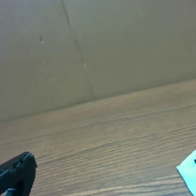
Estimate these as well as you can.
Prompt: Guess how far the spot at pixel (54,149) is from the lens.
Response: The spot at pixel (54,149) sits about 17.6 in away.

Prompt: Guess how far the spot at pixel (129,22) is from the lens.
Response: The spot at pixel (129,22) sits about 21.0 in away.

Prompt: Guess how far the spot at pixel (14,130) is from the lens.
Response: The spot at pixel (14,130) sits about 24.3 in away.

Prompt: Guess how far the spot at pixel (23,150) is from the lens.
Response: The spot at pixel (23,150) sits about 19.2 in away.

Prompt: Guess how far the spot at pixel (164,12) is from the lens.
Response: The spot at pixel (164,12) sits about 20.3 in away.

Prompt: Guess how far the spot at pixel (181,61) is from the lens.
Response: The spot at pixel (181,61) sits about 22.7 in away.

